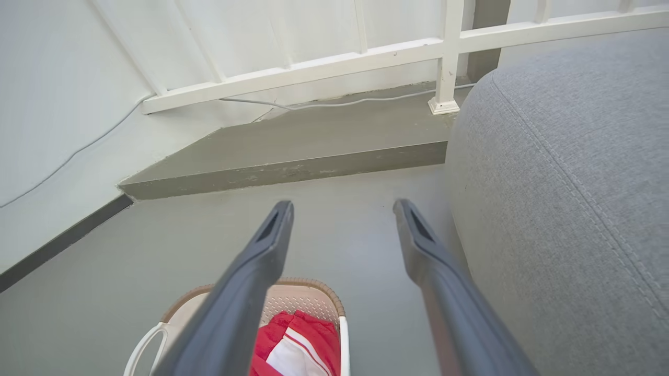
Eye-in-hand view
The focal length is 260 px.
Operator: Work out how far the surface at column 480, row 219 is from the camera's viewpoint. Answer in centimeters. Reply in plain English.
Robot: That's 29.8 cm.
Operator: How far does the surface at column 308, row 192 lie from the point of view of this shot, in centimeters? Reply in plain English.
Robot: Estimated at 68.8 cm.
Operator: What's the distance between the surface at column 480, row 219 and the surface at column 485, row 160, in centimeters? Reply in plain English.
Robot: approx 6.8 cm
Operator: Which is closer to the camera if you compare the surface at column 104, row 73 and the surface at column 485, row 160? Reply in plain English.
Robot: The surface at column 485, row 160 is nearer the lens.
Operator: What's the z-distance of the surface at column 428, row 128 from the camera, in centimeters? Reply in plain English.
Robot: It's roughly 65.7 cm from the lens.
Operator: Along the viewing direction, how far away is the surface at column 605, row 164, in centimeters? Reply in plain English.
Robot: 18.0 cm.
